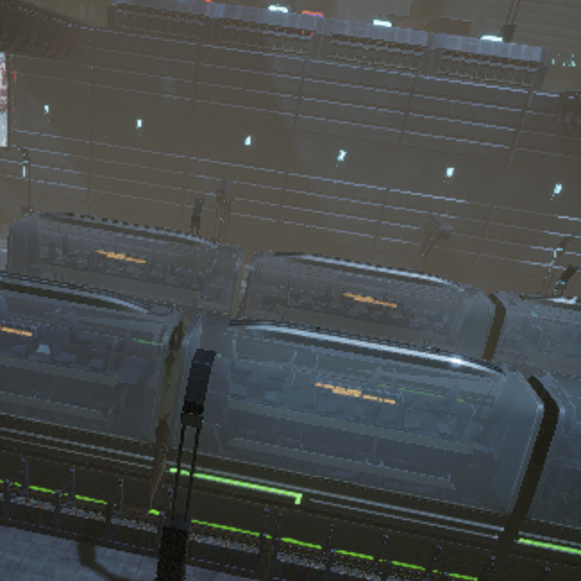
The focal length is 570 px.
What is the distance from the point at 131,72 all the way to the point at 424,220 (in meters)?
19.1

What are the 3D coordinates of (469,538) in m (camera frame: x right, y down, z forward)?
(4.11, 5.89, 13.45)

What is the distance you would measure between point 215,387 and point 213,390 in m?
0.21

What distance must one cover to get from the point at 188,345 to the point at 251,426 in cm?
407

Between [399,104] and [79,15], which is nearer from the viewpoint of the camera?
[399,104]

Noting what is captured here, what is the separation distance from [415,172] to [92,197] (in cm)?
1957

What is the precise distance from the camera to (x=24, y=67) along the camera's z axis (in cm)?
3351

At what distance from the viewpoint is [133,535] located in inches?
476

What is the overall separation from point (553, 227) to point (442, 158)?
7596 millimetres

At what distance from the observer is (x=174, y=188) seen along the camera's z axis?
3538 centimetres

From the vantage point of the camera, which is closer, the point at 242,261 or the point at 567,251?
the point at 242,261

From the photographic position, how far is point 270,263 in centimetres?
3704

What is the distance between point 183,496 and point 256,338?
904 centimetres

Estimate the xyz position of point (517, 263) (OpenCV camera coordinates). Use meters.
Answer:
(13.12, -1.31, 36.27)

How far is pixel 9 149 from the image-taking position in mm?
34432

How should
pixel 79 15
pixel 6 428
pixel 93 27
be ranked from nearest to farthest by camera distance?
1. pixel 6 428
2. pixel 93 27
3. pixel 79 15

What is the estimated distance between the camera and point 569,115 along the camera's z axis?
106 feet

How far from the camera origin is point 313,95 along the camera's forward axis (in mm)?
33796

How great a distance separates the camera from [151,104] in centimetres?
3399

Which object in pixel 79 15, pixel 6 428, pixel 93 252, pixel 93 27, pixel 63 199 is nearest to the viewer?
pixel 6 428

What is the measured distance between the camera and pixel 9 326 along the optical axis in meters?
12.4

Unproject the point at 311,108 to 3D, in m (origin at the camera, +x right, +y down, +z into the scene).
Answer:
(0.90, -10.01, 33.95)
